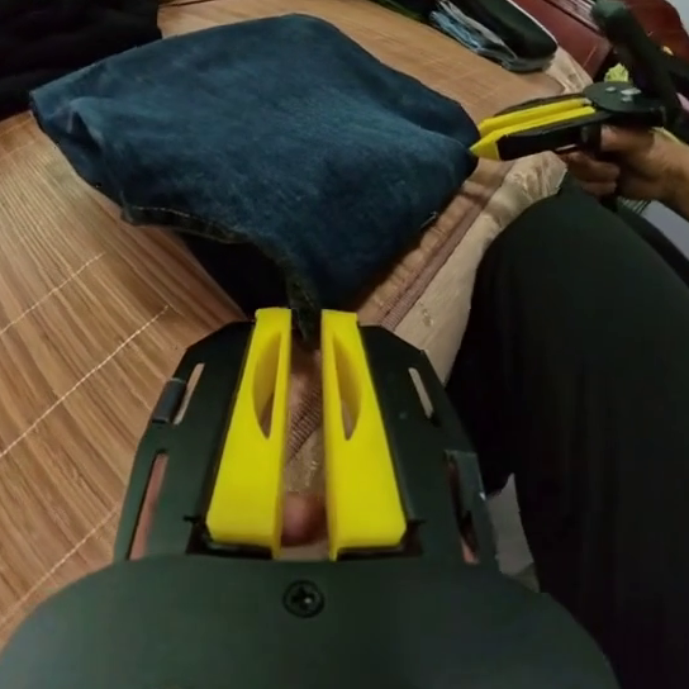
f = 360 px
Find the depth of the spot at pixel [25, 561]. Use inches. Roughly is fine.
6 inches

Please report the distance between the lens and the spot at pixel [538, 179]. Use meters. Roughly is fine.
0.56 meters

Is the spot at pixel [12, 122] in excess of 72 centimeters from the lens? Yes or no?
No

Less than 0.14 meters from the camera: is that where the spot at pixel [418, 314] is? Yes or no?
No

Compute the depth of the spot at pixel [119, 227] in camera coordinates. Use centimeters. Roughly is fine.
28 centimeters

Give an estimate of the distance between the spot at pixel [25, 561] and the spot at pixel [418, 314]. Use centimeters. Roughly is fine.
36 centimeters

